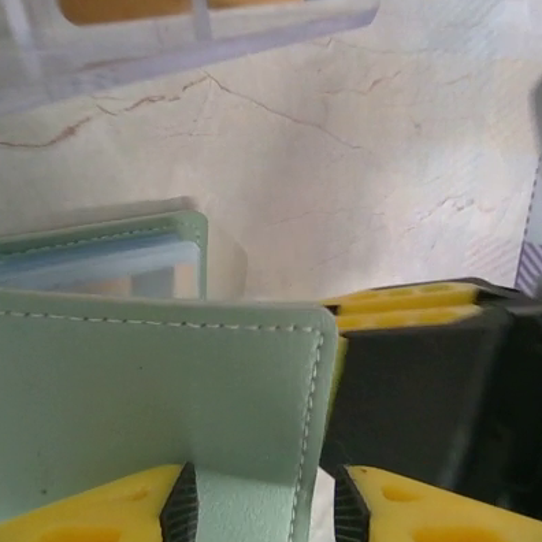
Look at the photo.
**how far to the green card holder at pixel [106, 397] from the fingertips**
3 cm

